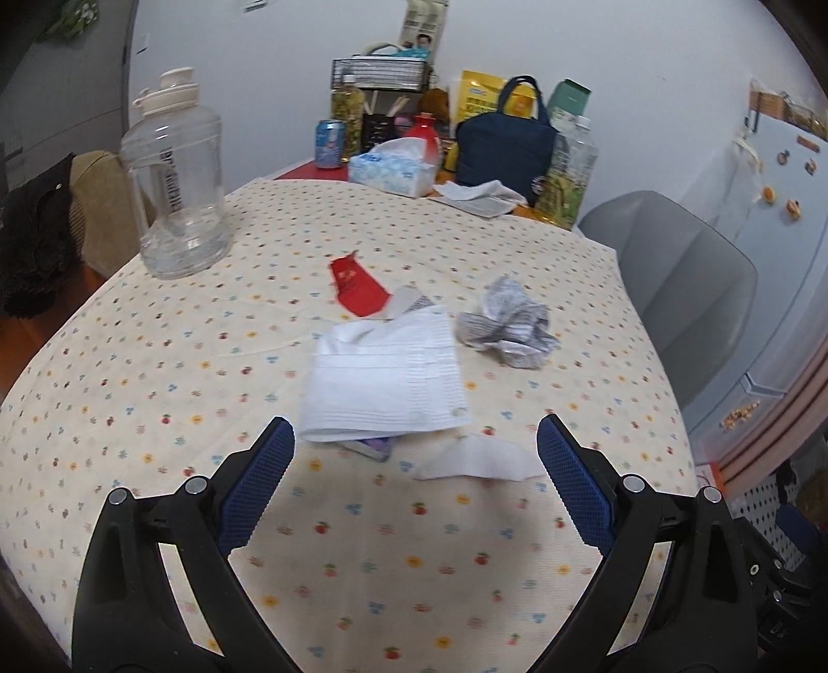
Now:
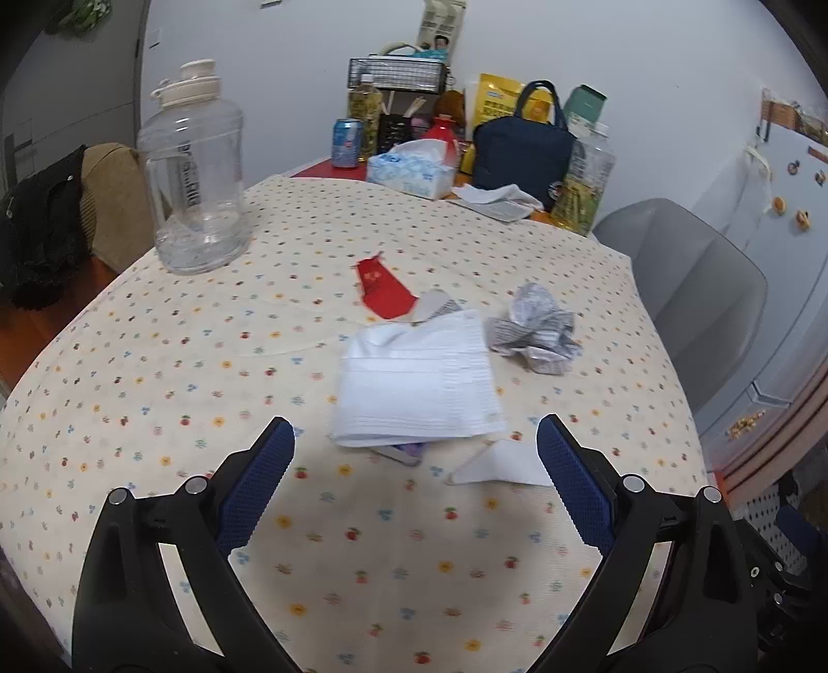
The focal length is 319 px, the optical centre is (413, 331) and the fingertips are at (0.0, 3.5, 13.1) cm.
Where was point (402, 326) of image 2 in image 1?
[373, 323]
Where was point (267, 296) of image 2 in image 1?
[245, 298]
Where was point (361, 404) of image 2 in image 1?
[327, 399]
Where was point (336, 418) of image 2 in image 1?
[305, 414]
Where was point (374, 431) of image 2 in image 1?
[339, 426]
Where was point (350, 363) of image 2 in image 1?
[318, 360]
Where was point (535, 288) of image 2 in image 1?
[507, 281]
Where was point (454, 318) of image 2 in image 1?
[422, 314]
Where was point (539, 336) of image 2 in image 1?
[511, 329]
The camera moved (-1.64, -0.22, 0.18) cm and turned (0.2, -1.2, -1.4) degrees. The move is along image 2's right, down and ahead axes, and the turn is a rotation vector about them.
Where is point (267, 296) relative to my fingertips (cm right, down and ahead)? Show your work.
In image 1: (245, 298)
Lens distortion: too large to triangulate
Estimated depth ≈ 26.7 cm
Right of the camera ≈ -13.3 cm
Down from the camera ≈ -3.1 cm
From the fingertips = (right, down, depth) - fingertips = (-13.3, -3.1, 26.7) - (0.0, 3.5, 13.1) = (-13.3, -6.6, 13.6) cm
If I closed now, would that point be between the fingertips? no
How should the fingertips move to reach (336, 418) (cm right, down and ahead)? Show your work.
In image 1: (305, 414)
Lens distortion: too large to triangulate
Estimated depth ≈ 15.1 cm
Right of the camera ≈ -3.8 cm
Down from the camera ≈ 4.3 cm
From the fingertips = (right, down, depth) - fingertips = (-3.8, 4.3, 15.1) - (0.0, 3.5, 13.1) = (-3.8, 0.8, 2.0) cm
If I closed now, would that point be between the fingertips? no
